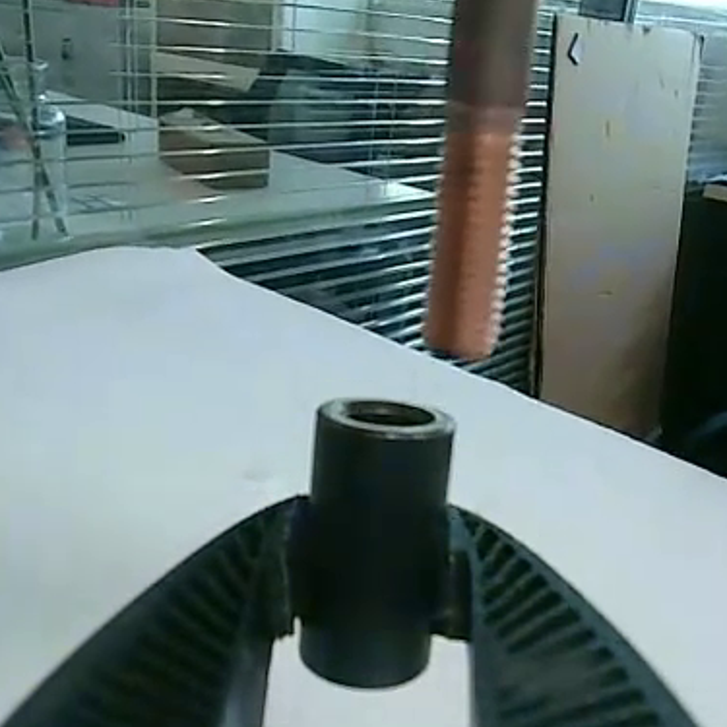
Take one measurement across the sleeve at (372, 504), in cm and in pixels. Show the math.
Real span ≈ 4.2 cm
Edge pixels: (366, 689), (376, 400)
Span in pixels = √((376 − 366)² + (689 − 400)²) = 289 px
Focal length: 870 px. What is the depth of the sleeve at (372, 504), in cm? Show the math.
Depth = focal length × real span / span in pixels = 870 × 4.2 / 289 = 12.6 cm
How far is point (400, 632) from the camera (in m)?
0.13
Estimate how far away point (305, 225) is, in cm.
101.6
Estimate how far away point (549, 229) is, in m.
1.32
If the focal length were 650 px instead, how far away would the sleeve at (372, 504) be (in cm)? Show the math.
Depth = focal length × real span / span in pixels = 650 × 4.2 / 289 = 9.4 cm
